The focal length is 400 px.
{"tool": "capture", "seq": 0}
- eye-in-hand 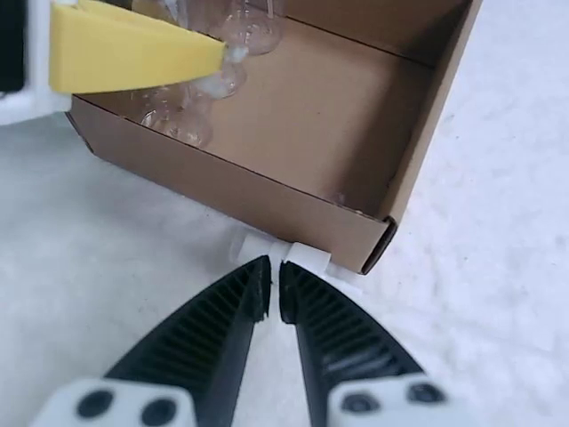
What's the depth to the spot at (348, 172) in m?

0.250 metres

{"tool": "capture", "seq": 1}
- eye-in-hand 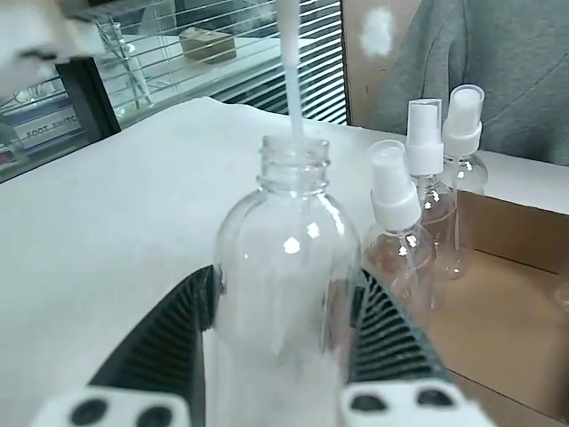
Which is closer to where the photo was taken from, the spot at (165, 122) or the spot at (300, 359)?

the spot at (300, 359)

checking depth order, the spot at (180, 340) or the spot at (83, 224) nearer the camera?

the spot at (180, 340)

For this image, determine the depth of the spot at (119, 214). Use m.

0.450 metres

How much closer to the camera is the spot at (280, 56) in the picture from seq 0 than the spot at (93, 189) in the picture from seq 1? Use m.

0.215 metres

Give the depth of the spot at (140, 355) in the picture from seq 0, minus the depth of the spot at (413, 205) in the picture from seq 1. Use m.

-0.113 metres

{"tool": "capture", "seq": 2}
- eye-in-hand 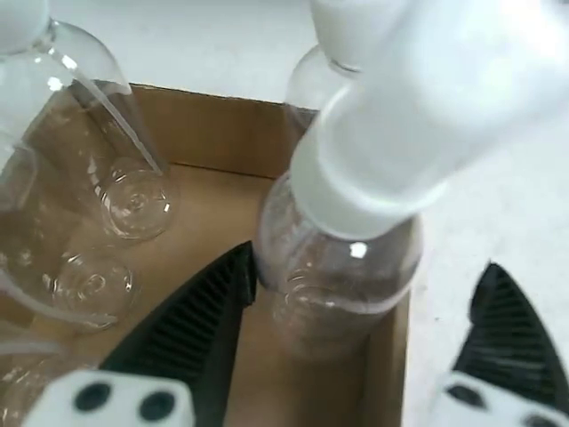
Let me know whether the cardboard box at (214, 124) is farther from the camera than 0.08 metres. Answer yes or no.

yes

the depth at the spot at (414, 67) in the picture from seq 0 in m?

0.291 metres

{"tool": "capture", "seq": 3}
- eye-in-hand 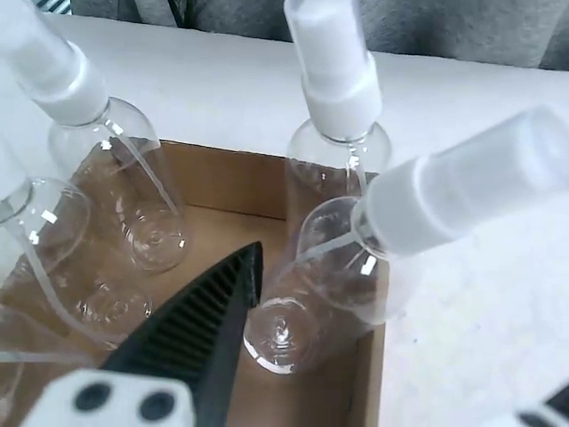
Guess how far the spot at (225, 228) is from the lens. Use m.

0.243 metres

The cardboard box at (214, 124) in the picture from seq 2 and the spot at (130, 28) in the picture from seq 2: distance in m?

0.155 metres

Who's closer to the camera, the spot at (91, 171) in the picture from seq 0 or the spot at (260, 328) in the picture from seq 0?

the spot at (260, 328) in the picture from seq 0

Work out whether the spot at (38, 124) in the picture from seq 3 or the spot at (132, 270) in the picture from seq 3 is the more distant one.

the spot at (38, 124) in the picture from seq 3

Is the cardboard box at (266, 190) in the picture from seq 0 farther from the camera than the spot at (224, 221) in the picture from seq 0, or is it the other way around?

the spot at (224, 221) in the picture from seq 0

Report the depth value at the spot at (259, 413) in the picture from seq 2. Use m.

0.158 metres

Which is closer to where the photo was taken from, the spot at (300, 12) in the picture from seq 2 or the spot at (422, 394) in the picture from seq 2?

the spot at (422, 394) in the picture from seq 2

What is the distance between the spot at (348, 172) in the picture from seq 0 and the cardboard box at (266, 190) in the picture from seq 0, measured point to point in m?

0.086 metres

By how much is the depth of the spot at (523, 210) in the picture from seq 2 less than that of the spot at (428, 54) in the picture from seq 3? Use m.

0.121 metres

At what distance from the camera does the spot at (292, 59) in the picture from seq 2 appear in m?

0.266 metres

